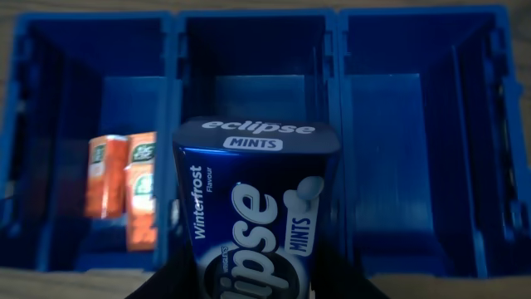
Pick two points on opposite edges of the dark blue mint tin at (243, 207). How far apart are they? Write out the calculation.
Physical size ≈ 3.4 cm
Edge pixels: (185, 207), (327, 207)
Apparent size = 327 - 185 = 142 px
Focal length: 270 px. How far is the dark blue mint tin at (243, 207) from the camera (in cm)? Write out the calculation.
Depth = focal length × physical size / apparent size = 270 × 3.4 / 142 = 6.5 cm
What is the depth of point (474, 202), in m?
0.176
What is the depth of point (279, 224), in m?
0.065
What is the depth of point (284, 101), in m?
0.242
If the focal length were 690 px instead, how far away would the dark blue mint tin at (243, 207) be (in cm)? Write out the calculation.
Depth = focal length × physical size / apparent size = 690 × 3.4 / 142 = 16.5 cm
